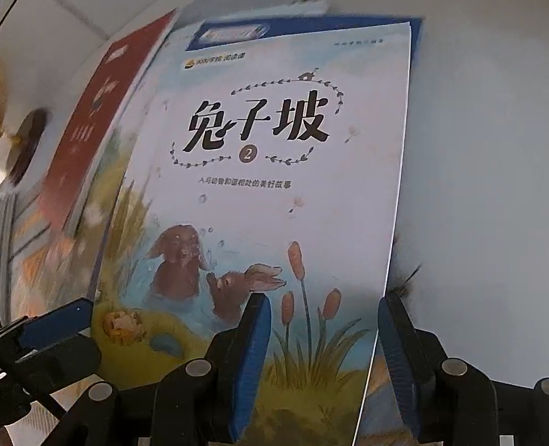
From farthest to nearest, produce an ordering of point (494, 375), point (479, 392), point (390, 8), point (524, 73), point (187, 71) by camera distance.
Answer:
point (187, 71) > point (390, 8) > point (524, 73) > point (494, 375) > point (479, 392)

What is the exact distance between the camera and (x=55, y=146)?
1.202ft

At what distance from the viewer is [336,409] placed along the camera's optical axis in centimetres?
11.9

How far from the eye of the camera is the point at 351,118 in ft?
0.488

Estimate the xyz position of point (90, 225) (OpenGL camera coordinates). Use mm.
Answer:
(-142, -2, -230)

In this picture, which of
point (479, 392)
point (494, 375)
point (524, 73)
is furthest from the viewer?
point (524, 73)

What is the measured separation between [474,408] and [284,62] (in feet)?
0.608

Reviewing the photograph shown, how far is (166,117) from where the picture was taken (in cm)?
21.1

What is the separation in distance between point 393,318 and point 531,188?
8.6 centimetres

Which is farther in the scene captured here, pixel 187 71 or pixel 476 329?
pixel 187 71

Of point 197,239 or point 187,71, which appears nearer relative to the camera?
point 197,239

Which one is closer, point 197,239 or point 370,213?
point 370,213

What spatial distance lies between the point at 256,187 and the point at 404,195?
69 mm

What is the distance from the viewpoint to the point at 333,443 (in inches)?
4.53

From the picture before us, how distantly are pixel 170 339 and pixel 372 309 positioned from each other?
10.3 centimetres

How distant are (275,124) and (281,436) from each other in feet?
0.486

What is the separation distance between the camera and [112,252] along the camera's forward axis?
0.648 ft

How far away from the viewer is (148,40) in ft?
0.886

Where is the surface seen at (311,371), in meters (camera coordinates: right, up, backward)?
(0.014, -0.061, -0.128)

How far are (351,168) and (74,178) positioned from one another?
0.250m

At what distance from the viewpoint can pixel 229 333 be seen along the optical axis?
97 mm

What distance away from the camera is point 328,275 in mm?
134

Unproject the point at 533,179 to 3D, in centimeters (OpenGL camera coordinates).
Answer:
(11.0, 1.9, -11.1)
